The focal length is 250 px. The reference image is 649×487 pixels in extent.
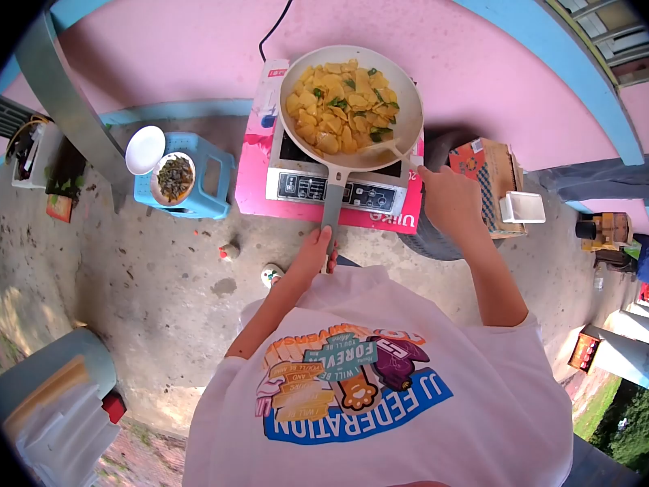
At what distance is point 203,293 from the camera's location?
1362 mm

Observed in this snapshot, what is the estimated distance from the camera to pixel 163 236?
1301mm

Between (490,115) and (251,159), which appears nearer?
(251,159)

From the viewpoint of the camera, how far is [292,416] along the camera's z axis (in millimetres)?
194

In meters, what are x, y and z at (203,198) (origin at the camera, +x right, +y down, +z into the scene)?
(-0.533, -0.201, 1.000)

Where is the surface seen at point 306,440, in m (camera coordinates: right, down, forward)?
(-0.019, 0.175, 0.172)

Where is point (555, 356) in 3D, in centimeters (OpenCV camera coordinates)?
(291.8, 141.8, 187.5)

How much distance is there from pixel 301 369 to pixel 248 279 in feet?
3.918

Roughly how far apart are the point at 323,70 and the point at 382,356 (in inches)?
24.10

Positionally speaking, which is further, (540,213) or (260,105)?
(540,213)

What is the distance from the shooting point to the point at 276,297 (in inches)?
15.17

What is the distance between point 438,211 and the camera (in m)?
0.298

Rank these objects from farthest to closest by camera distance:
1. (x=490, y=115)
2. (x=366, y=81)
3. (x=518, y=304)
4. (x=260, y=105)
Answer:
(x=490, y=115)
(x=260, y=105)
(x=366, y=81)
(x=518, y=304)

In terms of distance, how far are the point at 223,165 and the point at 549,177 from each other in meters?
2.726

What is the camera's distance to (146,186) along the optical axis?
79.1 centimetres

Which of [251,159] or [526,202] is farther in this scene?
[526,202]

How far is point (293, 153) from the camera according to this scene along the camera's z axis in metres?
0.563

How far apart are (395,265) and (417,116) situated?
108.6cm

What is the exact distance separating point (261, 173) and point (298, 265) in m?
0.357

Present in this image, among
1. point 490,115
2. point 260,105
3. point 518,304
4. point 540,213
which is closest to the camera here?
point 518,304

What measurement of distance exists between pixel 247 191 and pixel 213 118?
0.932 m

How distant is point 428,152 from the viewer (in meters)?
0.986

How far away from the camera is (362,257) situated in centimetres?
146.5
